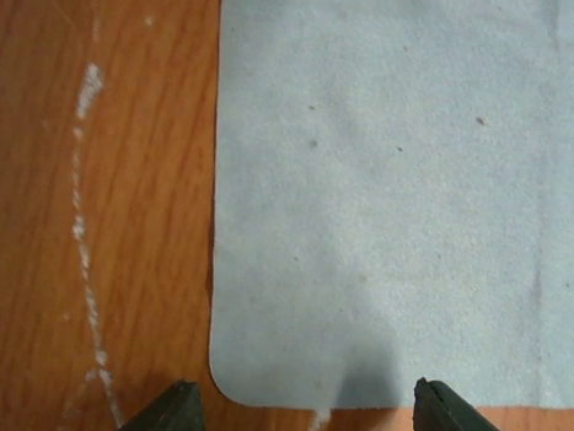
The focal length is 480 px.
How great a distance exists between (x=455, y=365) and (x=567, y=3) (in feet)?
0.278

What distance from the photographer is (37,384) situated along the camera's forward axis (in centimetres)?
9.3

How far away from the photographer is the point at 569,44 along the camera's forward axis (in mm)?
107

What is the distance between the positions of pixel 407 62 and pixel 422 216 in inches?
1.30

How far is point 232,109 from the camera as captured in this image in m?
0.098

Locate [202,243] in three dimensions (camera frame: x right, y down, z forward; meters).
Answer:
(-0.017, 0.006, 0.097)

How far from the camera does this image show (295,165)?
0.099 meters

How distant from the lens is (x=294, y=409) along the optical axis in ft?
0.325

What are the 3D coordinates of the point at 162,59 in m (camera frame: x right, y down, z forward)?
(-0.024, -0.031, 0.096)

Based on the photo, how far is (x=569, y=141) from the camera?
4.22 inches

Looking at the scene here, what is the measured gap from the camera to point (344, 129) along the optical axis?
0.101m

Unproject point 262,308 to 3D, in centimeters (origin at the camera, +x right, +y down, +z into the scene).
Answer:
(-0.5, 1.9, 9.8)

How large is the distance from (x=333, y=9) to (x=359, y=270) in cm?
5.4

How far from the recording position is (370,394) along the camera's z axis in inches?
3.98

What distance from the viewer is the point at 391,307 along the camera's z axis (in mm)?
102

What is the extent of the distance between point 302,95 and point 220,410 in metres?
0.067

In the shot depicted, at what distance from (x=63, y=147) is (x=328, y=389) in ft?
0.237

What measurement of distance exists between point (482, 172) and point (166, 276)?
0.232ft
